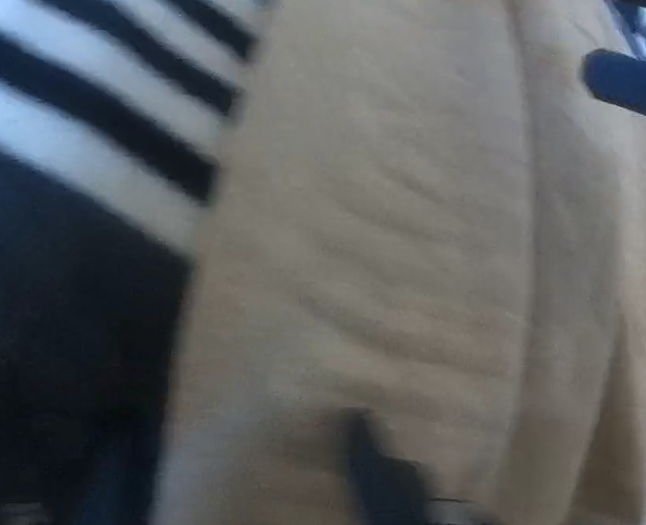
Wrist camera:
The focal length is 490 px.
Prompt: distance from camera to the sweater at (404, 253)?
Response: About 16.1 centimetres.

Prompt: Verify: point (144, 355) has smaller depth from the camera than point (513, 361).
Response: Yes.

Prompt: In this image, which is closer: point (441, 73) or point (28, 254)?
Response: Point (28, 254).

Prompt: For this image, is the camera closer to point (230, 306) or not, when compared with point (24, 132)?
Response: No.

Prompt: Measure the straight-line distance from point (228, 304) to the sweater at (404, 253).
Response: About 6.5 centimetres.

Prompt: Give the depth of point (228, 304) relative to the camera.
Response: About 12.6 centimetres.

